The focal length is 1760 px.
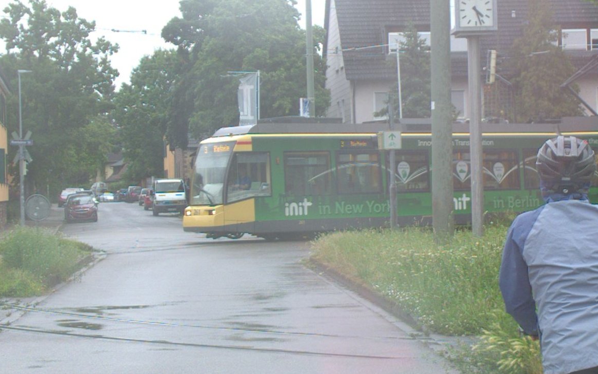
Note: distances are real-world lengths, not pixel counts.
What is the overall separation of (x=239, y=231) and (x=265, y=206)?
3.41 ft

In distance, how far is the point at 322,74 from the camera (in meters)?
69.8

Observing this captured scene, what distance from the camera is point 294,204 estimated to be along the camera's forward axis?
49.1 m

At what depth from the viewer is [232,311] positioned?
20.8 m

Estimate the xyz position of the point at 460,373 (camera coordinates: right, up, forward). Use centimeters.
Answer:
(113, -129, 1229)

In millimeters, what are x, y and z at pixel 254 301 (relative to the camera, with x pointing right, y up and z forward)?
(-582, -1489, 22866)

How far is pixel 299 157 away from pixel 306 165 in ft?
1.15

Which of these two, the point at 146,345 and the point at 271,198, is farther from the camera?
the point at 271,198

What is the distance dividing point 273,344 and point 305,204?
1291 inches

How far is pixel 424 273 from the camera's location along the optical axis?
2212 centimetres

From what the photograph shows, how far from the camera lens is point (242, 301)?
22924mm

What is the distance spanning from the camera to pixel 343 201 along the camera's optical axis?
49909mm

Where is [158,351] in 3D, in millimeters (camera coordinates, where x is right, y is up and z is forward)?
(-1269, -1476, 15862)

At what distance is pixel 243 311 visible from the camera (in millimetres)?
20874

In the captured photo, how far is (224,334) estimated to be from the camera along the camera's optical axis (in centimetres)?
1766

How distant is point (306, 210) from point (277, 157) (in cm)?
169

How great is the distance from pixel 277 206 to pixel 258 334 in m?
31.1

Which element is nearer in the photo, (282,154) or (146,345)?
(146,345)

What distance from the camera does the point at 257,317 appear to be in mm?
19591

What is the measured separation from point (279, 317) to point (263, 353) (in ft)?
14.5
